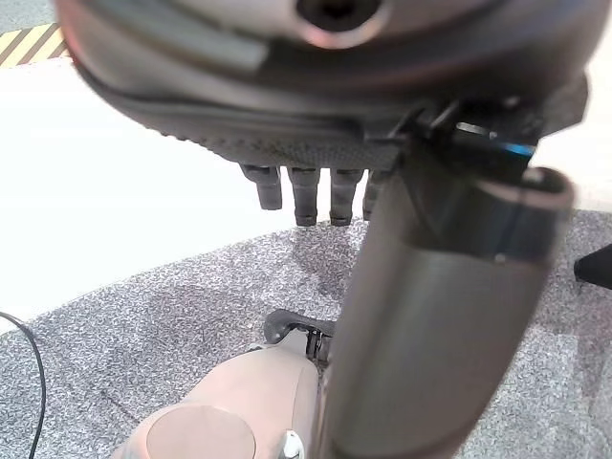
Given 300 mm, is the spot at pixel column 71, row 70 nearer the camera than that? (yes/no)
No.
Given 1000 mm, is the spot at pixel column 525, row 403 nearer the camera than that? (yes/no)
Yes.
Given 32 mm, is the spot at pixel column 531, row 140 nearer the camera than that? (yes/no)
No.
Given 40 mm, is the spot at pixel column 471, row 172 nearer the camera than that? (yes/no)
No.
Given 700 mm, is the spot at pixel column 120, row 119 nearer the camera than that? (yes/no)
Yes.
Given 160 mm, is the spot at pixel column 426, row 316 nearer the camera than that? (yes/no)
Yes.
